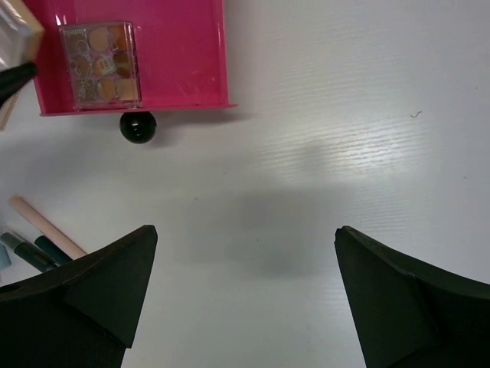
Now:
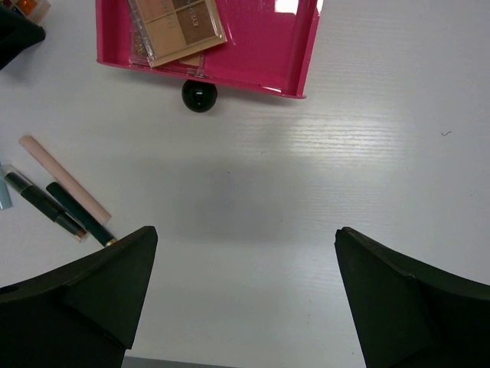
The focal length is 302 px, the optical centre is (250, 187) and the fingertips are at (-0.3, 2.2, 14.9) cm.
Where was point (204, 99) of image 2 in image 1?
[142, 129]
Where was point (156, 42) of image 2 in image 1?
[92, 84]
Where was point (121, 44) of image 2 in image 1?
[64, 96]
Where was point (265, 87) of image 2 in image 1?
[198, 106]
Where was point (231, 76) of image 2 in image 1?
[169, 102]
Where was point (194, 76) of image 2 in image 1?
[129, 108]
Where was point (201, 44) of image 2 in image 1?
[129, 77]
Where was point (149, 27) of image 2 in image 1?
[85, 72]
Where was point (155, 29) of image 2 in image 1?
[89, 72]
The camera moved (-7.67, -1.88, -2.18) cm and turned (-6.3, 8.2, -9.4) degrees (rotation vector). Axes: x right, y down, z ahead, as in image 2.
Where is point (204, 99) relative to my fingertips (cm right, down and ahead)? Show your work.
Match in image 1: (142, 129)
Lens distortion: small
With the camera's turn undone = (142, 129) rotated by (6.3, -8.2, 9.4) degrees = (101, 66)
Shift in x = 101 - 204 = -103 px
Pixels from centre = 101 - 250 = -149 px
Depth = (focal length · move right - pixels from centre · move ahead) / shift = (302 · (-7.67) - (-149) · (-2.18)) / (-103) = (-2316.34 - 324.82) / (-103) = -2641.16 / (-103) = 25.6 cm
Right of the camera = (x - centre x) · depth / focal length = (204 - 250) · 25.6 / 302 = -3.9 cm
Down from the camera = (y - centre y) · depth / focal length = (99 - 187) · 25.6 / 302 = -7.5 cm
From the fingertips = (right, down, depth) - fingertips = (-3.9, -7.5, 25.6) - (-0.3, 2.2, 14.9) = (-3.6, -9.7, 10.7) cm
Between the fingers? no
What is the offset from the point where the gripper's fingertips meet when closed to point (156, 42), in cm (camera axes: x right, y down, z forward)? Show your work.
Match in image 1: (92, 84)
Lens distortion: small
With the camera's turn undone = (92, 84) rotated by (6.3, -8.2, 9.4) degrees = (47, 1)
Shift in x = 47 - 156 = -109 px
Pixels from centre = 47 - 250 = -203 px
Depth = (focal length · move right - pixels from centre · move ahead) / shift = (302 · (-7.67) - (-203) · (-2.18)) / (-109) = (-2316.34 - 442.54) / (-109) = -2758.88 / (-109) = 25.3 cm
Right of the camera ≈ -8.0 cm
Down from the camera ≈ -12.3 cm
From the fingertips = (right, down, depth) - fingertips = (-8.0, -12.3, 25.3) - (-0.3, 2.2, 14.9) = (-7.7, -14.5, 10.4) cm
Between the fingers? no
